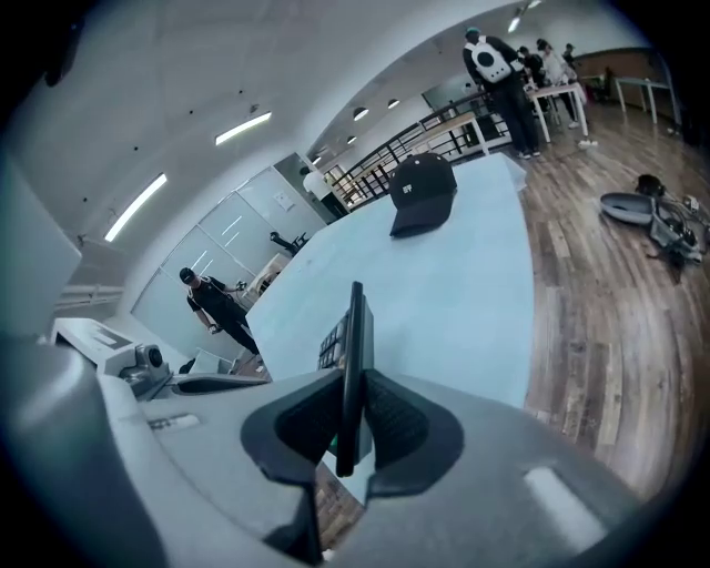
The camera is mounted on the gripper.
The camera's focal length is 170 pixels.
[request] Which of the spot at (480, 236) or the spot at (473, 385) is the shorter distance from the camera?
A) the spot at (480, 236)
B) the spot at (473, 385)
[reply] B
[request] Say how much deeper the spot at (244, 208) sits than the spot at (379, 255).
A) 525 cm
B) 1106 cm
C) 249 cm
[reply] C
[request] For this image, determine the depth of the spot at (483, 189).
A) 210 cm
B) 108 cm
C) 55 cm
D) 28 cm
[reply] D
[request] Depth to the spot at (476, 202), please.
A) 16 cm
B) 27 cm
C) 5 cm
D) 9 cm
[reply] B
